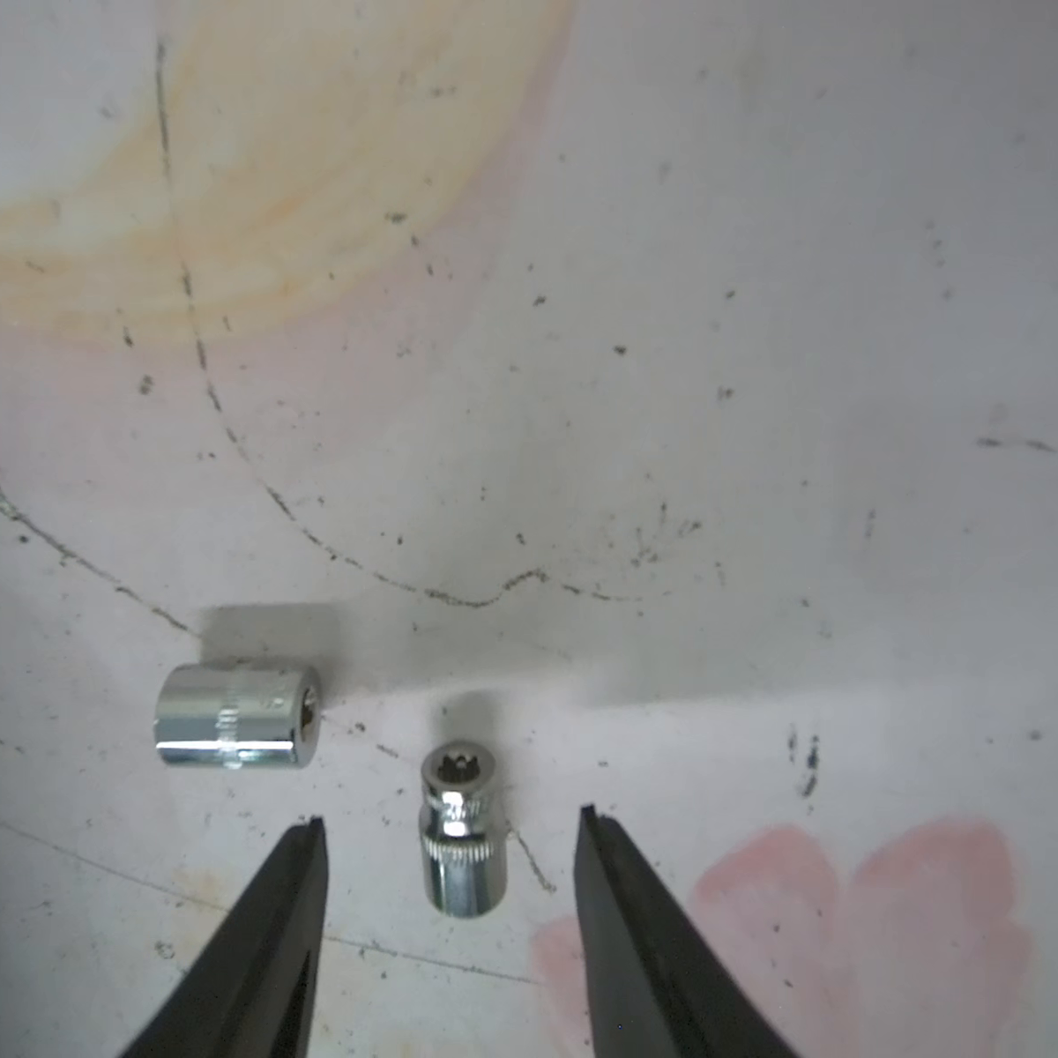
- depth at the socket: 10.9 centimeters
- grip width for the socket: 1.7 centimeters
